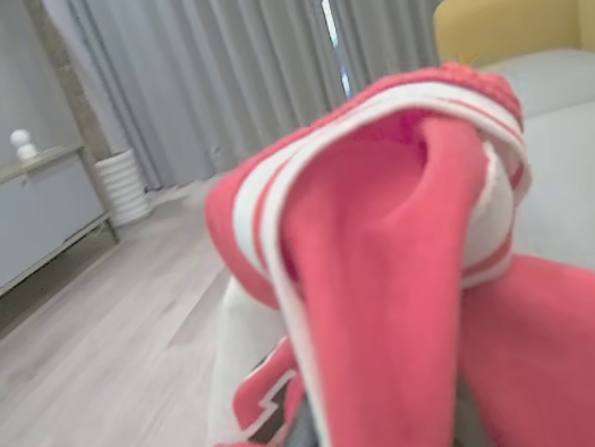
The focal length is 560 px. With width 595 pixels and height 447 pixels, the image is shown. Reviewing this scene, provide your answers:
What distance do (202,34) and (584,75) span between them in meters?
2.508

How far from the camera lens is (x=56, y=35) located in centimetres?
299.1

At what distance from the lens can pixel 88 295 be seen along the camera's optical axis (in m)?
2.246

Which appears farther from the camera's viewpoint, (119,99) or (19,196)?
(119,99)

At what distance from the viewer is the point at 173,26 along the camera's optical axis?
11.666ft

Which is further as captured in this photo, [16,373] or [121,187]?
[121,187]

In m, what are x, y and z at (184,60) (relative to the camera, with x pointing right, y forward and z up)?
(-0.673, 3.608, 0.987)

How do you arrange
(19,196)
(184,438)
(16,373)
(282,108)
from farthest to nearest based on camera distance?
(282,108) > (19,196) > (16,373) > (184,438)

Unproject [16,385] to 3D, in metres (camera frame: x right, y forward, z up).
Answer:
(-0.814, 1.709, -0.475)

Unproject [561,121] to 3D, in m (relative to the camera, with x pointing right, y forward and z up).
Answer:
(0.583, 1.175, 0.228)

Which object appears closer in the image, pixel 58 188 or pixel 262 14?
pixel 58 188

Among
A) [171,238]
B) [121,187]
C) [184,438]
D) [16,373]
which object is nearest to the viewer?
[184,438]

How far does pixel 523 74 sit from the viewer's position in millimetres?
1876

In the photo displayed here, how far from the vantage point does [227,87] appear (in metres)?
3.638

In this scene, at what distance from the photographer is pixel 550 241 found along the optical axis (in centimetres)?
78.2

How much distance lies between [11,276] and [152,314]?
644 mm

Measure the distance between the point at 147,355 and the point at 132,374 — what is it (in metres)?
0.085

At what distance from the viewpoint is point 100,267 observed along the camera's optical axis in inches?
101.78

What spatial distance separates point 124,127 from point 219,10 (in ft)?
3.198

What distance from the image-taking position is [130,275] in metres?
2.331

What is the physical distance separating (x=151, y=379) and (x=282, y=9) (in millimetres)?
2578

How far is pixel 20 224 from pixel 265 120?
1751mm

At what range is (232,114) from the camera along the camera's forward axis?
3.675m
